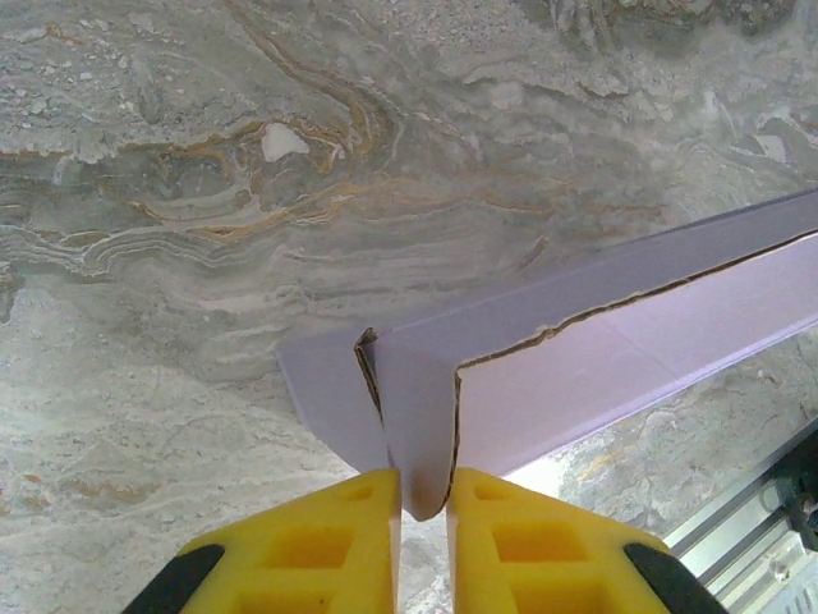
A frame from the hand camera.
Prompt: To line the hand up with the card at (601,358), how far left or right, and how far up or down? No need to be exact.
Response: Needs 41 mm right and 11 mm up to point at the card at (601,358).

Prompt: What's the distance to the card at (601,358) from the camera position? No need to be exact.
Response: About 116 mm from the camera.

